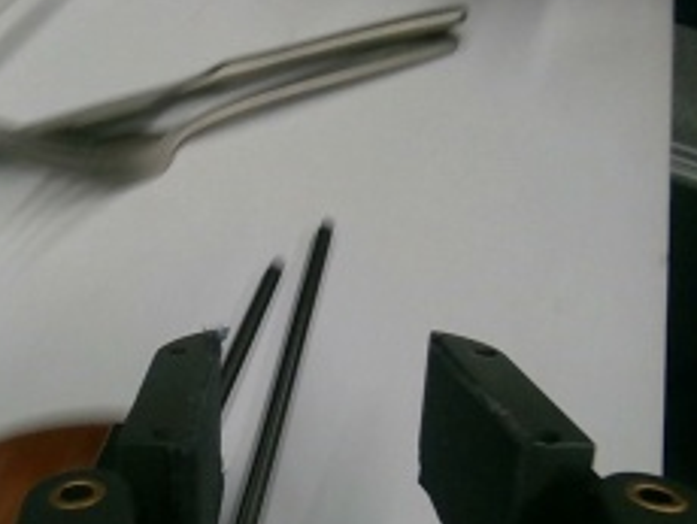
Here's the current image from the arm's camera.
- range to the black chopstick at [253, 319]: 18.3 centimetres
